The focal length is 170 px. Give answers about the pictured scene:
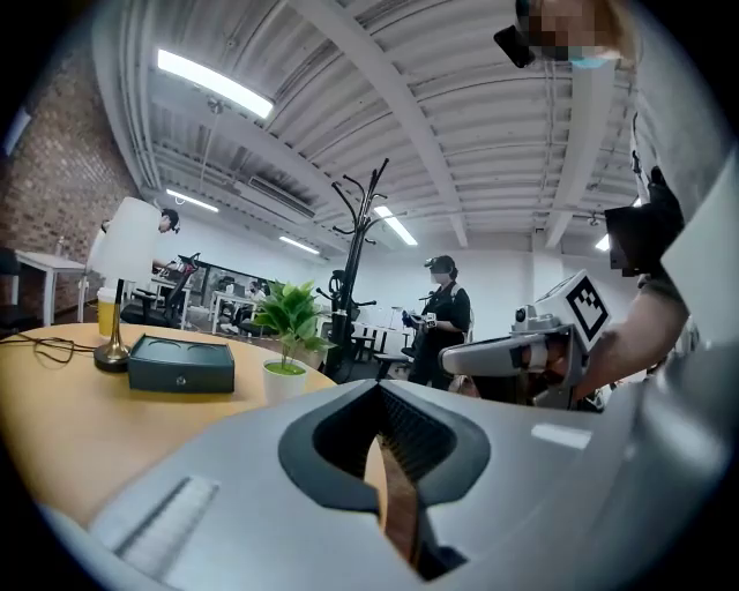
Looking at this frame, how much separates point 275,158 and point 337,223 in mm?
2377

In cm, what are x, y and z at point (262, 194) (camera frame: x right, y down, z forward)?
(-207.8, -185.8, 266.7)

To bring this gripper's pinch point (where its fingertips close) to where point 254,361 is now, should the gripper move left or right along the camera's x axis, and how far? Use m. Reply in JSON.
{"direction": "left", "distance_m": 0.457}

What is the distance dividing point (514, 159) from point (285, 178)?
3.558m

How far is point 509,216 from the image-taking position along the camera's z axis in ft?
8.552

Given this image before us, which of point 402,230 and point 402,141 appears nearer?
point 402,141

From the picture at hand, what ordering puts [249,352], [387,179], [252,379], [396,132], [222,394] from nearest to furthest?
[222,394] → [252,379] → [249,352] → [396,132] → [387,179]

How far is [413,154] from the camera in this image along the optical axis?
1.900m

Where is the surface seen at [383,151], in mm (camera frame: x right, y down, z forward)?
(109, -1891, 1946)

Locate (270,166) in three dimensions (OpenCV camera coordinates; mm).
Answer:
(-1783, -2191, 2351)

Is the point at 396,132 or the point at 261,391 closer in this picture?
the point at 261,391

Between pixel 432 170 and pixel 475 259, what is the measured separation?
2.332 m

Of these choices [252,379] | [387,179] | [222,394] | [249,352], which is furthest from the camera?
[387,179]

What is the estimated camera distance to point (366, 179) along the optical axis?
254.6cm

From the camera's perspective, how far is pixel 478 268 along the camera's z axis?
11.249 ft

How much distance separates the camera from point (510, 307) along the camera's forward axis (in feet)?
9.867

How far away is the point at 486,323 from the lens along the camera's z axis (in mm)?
3208

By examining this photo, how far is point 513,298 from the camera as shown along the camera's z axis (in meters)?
3.007

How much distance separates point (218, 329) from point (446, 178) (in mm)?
4860

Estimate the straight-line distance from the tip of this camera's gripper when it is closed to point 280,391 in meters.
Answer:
0.344

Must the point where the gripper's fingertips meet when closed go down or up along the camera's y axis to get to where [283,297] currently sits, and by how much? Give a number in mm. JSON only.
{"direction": "up", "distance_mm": 49}

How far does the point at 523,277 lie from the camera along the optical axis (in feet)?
9.615

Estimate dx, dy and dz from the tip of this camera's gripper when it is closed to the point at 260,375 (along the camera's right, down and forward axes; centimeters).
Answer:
(-37.4, 20.3, 36.4)

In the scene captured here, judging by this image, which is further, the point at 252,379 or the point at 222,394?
the point at 252,379

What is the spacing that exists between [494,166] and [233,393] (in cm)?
305.0

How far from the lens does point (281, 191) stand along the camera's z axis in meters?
2.813

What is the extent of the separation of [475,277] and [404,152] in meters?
2.749
